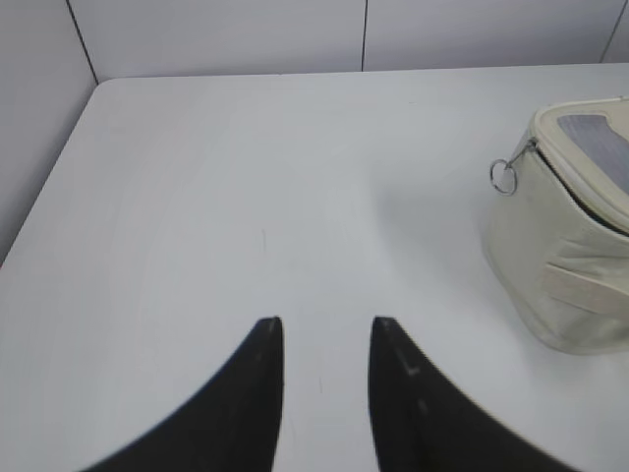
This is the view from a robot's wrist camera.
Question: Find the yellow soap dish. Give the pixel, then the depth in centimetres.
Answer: yellow soap dish not visible

Question: please estimate depth for the point at [44, 442]
Answer: 31.9 cm

Question: Please determine how far apart the bag located at [575, 256] and the point at [513, 316] are.
Answer: 9.9 cm

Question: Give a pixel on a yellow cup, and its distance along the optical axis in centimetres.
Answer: yellow cup not visible

